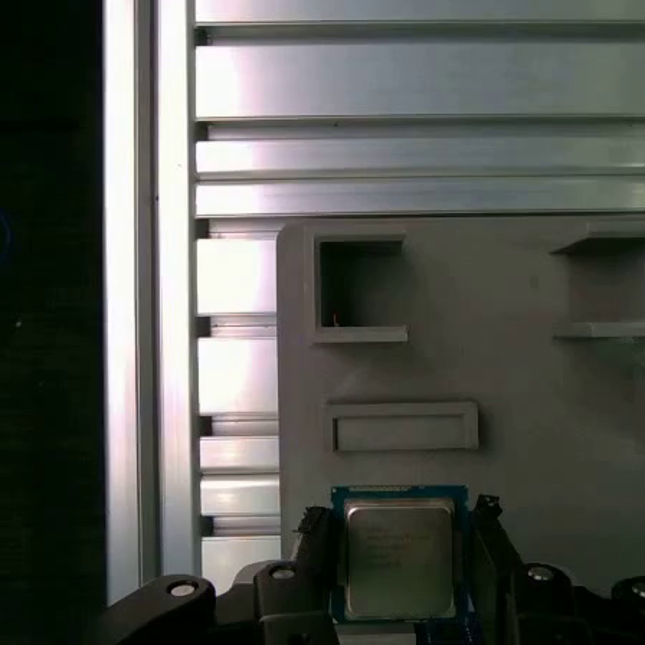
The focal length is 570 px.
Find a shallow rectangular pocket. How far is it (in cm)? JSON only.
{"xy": [403, 426], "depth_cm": 21.5}
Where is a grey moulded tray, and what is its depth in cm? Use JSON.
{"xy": [555, 431], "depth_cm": 22.6}
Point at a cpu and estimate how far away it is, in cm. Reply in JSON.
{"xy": [399, 560], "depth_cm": 15.1}
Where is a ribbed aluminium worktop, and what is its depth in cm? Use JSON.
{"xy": [483, 71], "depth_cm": 23.6}
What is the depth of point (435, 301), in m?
0.227
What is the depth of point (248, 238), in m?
0.235
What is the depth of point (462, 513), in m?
0.155
